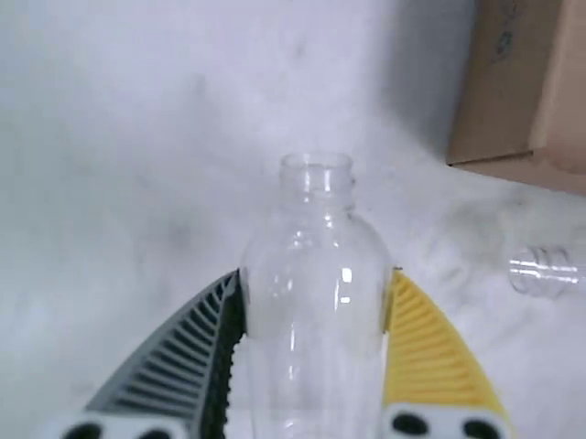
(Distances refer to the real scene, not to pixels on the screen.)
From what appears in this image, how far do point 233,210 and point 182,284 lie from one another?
1.39 inches

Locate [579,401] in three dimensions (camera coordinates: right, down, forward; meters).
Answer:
(0.119, 0.076, 0.172)

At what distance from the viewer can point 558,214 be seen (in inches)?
6.59

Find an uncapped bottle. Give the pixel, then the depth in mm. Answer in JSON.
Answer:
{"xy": [316, 230], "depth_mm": 132}

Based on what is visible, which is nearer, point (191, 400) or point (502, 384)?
point (191, 400)

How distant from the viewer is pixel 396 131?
16.3 cm

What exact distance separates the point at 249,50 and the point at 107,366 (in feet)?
0.441

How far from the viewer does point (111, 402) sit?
0.078 m

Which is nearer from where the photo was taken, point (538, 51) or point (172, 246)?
point (538, 51)

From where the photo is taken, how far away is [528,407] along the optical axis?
17.1cm

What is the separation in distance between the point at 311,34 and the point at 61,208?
0.117 metres

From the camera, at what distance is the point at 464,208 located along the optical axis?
0.166 metres

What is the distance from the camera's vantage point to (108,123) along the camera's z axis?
0.158 meters

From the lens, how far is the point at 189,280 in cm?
16.2

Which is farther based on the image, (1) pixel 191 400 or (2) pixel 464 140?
(2) pixel 464 140

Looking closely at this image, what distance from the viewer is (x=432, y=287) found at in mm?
167

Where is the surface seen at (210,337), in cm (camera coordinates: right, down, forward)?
(-2.0, 2.8, 9.9)

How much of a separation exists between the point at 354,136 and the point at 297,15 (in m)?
0.051
